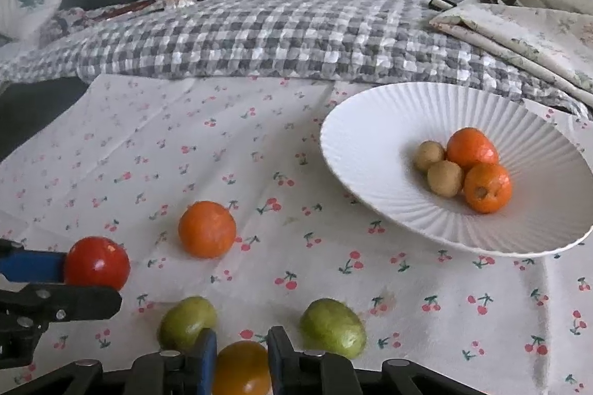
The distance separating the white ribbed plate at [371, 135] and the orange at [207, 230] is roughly 15 cm.
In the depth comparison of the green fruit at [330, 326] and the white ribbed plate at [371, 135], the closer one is the green fruit.
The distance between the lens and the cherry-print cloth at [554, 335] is 16 cm.
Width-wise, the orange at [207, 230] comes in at 4 cm.
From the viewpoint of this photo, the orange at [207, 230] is 24 cm away.
